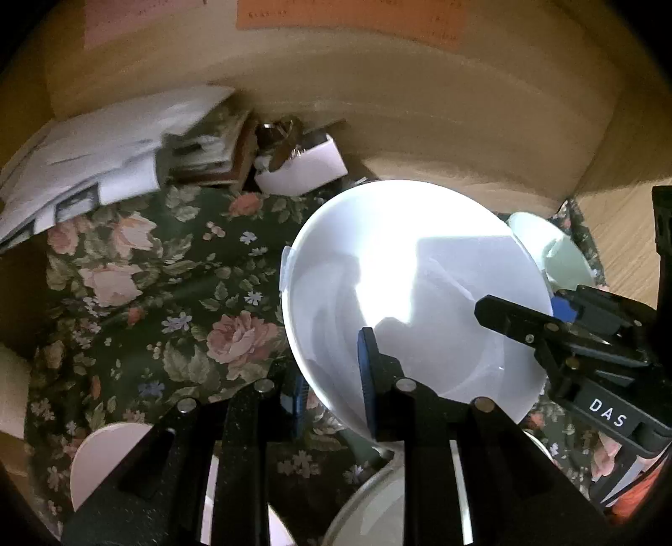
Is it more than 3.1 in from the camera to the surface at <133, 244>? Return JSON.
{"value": true}
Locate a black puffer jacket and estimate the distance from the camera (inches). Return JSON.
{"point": null, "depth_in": null}
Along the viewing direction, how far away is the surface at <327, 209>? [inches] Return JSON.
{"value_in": 4.8}
